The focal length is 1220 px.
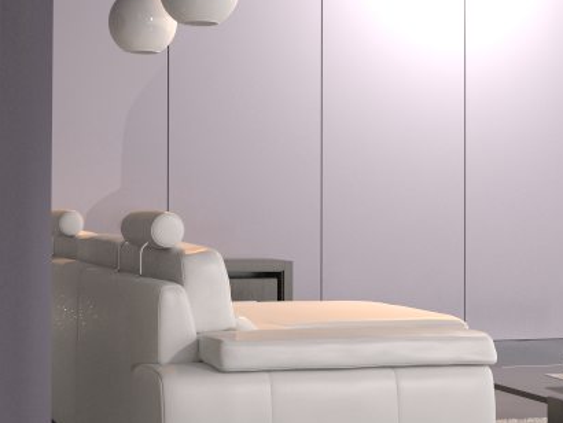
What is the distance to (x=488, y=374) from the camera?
333cm

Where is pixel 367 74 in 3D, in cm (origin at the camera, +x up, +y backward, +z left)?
(87, -781, -54)

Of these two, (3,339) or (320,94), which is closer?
(3,339)

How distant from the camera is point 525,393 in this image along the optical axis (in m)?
4.05

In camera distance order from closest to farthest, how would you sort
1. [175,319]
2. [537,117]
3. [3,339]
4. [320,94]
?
[3,339]
[175,319]
[320,94]
[537,117]

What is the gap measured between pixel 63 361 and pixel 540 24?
5.02 meters

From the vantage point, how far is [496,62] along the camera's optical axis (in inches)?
320

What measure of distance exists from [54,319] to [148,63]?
10.3 ft

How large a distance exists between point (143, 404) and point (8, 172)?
6.09 ft

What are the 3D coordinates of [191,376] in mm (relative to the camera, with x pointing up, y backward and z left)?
(-416, -3053, 227)

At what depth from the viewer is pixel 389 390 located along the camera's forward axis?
322 cm

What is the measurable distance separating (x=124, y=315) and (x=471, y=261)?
4.99m

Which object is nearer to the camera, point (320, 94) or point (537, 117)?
point (320, 94)

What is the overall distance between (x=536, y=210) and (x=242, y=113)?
2.13 metres

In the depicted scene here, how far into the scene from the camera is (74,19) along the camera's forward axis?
23.5ft

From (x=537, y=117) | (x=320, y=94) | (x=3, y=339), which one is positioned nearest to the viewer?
(x=3, y=339)

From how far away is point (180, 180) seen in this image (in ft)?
24.2

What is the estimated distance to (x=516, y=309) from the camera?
26.8 feet

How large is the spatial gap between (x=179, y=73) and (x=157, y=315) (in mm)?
4344

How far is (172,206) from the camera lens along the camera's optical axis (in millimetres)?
7372

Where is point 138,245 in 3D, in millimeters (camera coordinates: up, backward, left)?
(-102, -3664, 435)

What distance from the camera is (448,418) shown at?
3.27 meters
